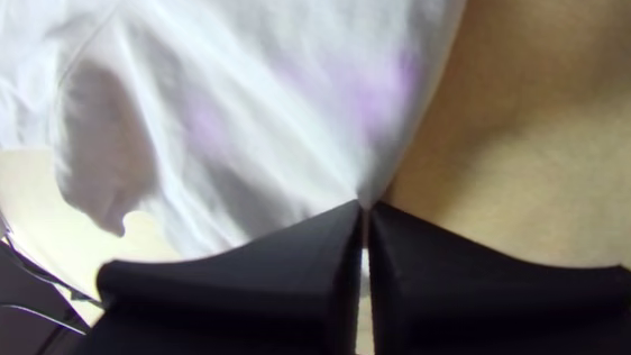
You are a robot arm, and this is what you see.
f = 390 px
Question: What's the range from the camera to the shirt at <268, 56>, in m?
Answer: About 0.111 m.

Question: Would you say pixel <140, 112> lies more than 0.1 m from where the camera is?
Answer: Yes.

Question: Tell me how far into the scene pixel <522, 43> sits, measured from the camera. Report lengths in m.
Answer: About 0.091 m.

Question: Camera distance of pixel <460, 21>, in m?
Answer: About 0.094 m.

Question: If I'm looking through this camera, how far away is pixel <53, 60>, in m?
Answer: About 0.154 m.

